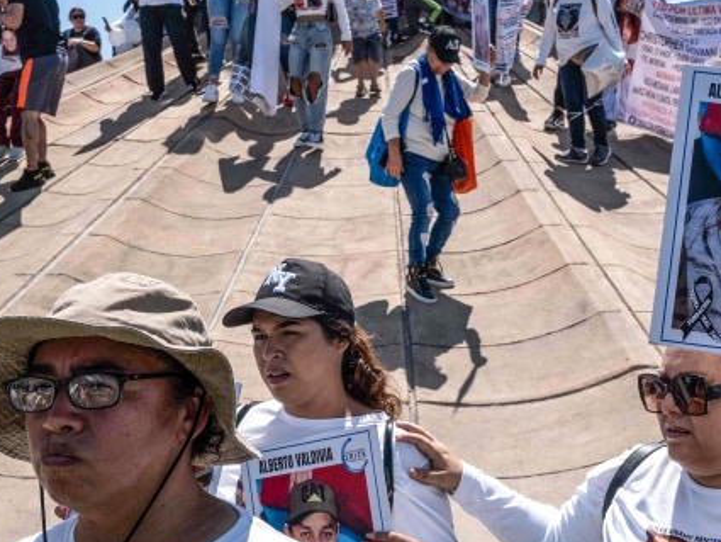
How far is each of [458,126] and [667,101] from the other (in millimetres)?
5704

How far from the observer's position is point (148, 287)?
2.31m

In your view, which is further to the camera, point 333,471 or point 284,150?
point 284,150

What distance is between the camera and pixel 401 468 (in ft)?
10.3

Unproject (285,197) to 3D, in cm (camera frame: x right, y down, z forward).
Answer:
(-67, -65, 1117)

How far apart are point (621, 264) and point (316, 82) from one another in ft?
14.1

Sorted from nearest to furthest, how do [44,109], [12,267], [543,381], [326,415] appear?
1. [326,415]
2. [543,381]
3. [12,267]
4. [44,109]

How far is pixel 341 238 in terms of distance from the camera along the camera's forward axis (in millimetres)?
10149

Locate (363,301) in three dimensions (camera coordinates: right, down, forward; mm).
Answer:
(24, 217, 8795)

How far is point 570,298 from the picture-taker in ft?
27.1

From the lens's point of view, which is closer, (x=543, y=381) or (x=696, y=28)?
(x=543, y=381)

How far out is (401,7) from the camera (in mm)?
18979

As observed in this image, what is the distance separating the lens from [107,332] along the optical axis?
2169 millimetres

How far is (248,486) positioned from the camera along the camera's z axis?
9.59 ft

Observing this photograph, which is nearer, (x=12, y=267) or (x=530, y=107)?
(x=12, y=267)

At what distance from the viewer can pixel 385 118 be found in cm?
823

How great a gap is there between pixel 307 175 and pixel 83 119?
4.03 m

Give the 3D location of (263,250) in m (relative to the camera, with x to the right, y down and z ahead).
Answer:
(-0.76, -0.16, 9.77)

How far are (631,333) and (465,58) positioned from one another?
961 cm

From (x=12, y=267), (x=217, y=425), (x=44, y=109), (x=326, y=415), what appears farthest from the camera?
(x=44, y=109)

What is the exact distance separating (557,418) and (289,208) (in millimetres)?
4486

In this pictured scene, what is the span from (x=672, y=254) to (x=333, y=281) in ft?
3.50

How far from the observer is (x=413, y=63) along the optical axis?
27.4 feet
